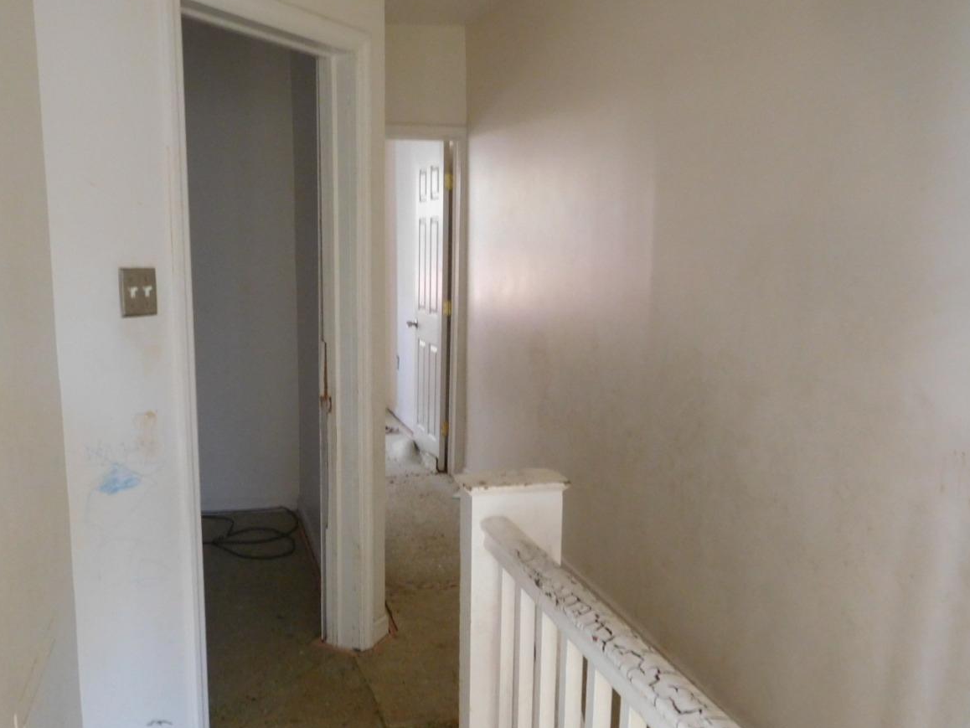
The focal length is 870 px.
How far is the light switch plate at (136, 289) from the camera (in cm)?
211.8
